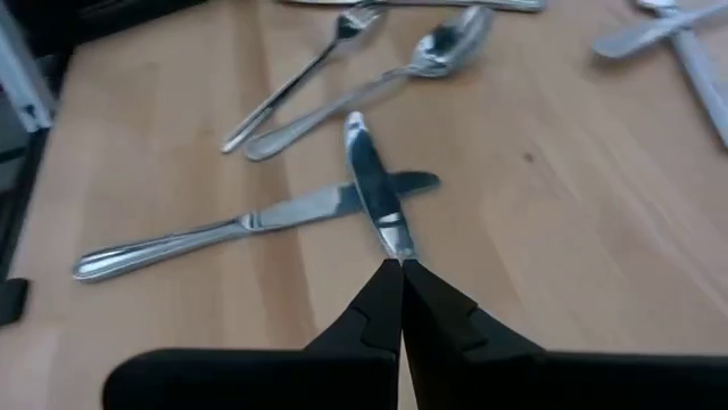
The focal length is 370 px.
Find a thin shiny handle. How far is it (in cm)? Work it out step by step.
Location: (112, 261)
Opposite edges: (74, 273), (239, 222)
Apparent size = sqrt((239 - 74)^2 + (273 - 222)^2) = 173 px
Physical size: about 10.1 cm
Depth = focal length * physical size / apparent size = 370 * 10.1 / 173 = 21.6 cm
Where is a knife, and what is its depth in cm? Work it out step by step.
Location: (375, 187)
Opposite edges: (360, 196), (391, 182)
Apparent size = sqrt((391 - 360)^2 + (196 - 182)^2) = 34 px
Physical size: about 1.9 cm
Depth = focal length * physical size / apparent size = 370 * 1.9 / 34 = 20.7 cm
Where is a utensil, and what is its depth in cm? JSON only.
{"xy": [448, 46], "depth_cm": 24.2}
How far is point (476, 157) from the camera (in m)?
0.204
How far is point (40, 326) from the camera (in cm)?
20.4
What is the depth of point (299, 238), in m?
0.200
